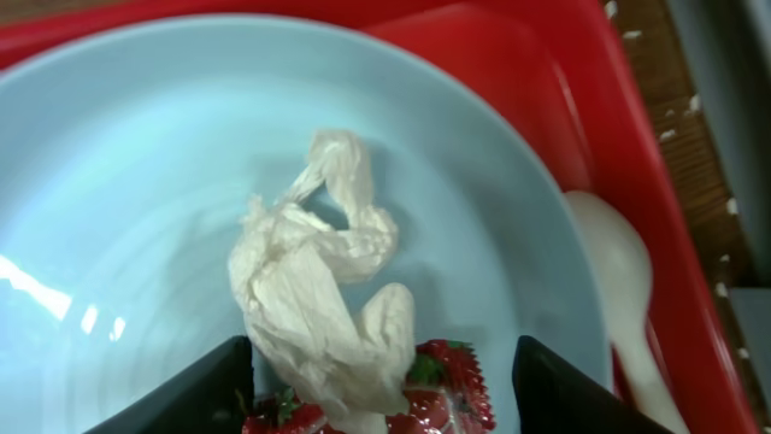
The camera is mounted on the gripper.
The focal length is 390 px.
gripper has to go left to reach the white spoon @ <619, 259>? No
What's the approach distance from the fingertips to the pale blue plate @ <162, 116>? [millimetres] About 33 mm along the axis.
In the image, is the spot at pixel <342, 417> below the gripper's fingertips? Yes.
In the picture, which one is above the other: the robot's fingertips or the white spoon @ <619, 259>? In the picture, the white spoon @ <619, 259> is above the robot's fingertips.
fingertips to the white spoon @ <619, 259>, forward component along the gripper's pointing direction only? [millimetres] Still 42 mm.
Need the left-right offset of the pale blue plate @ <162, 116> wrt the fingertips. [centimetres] Probably 5.8 cm left.
